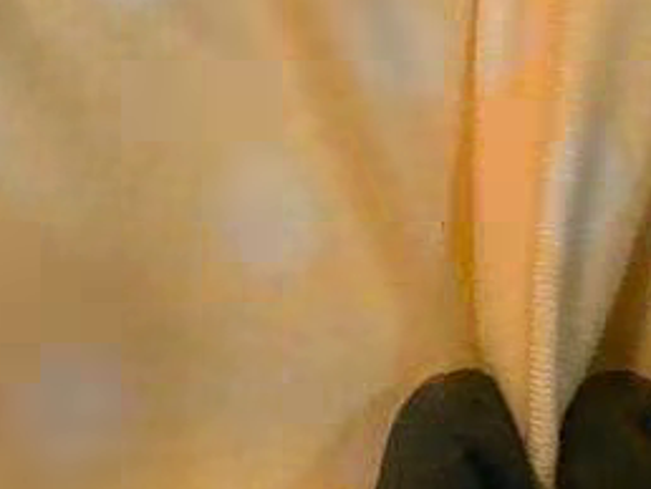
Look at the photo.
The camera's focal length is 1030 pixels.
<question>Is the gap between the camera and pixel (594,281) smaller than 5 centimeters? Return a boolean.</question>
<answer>false</answer>
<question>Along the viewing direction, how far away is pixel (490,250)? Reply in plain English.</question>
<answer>9.2 centimeters.</answer>
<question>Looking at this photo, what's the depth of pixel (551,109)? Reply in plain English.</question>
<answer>Around 8.8 centimeters.</answer>
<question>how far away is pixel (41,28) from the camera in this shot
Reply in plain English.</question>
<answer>Depth: 10.1 centimeters.</answer>
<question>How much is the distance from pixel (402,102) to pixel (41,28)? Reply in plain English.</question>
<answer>Best guess: 3.4 centimeters.</answer>
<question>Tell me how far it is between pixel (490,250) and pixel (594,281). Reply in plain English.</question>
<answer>roughly 1.0 centimeters</answer>
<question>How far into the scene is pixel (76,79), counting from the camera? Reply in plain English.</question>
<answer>About 10.1 centimeters.</answer>
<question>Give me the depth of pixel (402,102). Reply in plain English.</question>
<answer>Somewhere near 9.9 centimeters.</answer>
